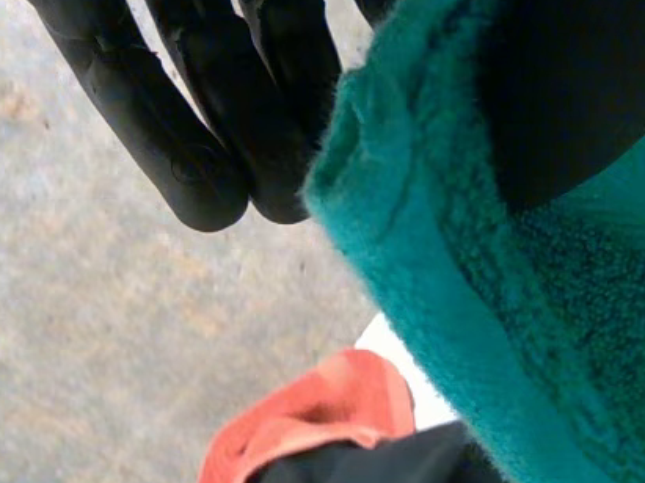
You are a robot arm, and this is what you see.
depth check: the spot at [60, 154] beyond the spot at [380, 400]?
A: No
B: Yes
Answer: B
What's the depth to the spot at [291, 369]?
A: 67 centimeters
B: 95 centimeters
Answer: A
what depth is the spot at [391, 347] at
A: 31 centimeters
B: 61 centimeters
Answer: B
